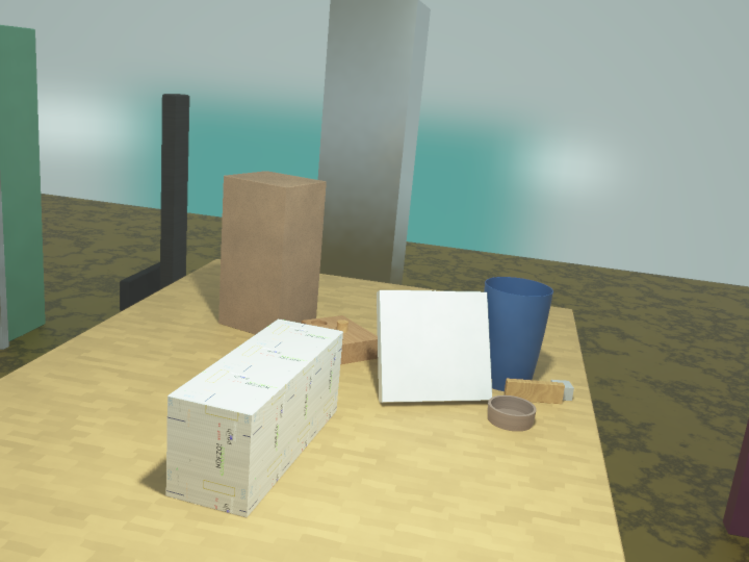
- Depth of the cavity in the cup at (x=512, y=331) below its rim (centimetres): 14.2
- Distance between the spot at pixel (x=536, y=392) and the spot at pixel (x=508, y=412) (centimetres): 6.8
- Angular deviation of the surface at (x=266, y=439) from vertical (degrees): 0
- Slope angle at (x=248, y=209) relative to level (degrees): 90
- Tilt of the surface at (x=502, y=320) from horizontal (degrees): 87
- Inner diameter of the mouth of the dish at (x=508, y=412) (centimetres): 5.5
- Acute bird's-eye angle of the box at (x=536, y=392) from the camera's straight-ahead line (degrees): 87
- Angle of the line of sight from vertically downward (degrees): 74
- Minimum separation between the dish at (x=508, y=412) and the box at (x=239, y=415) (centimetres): 19.4
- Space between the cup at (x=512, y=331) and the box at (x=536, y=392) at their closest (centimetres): 1.4
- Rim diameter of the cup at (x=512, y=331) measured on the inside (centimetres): 9.3
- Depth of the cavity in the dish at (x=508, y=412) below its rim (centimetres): 1.7
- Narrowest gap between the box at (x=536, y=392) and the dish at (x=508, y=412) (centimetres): 3.3
